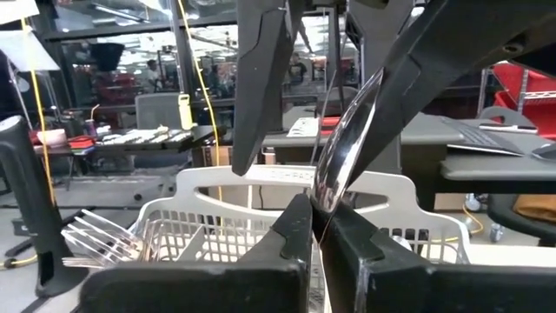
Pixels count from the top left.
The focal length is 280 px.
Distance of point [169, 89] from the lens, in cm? 321.4
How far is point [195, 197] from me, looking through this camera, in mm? 297
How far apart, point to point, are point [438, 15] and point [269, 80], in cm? 4.9
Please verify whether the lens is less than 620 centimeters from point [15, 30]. yep
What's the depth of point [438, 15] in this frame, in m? 0.072
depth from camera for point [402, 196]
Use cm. 25.6
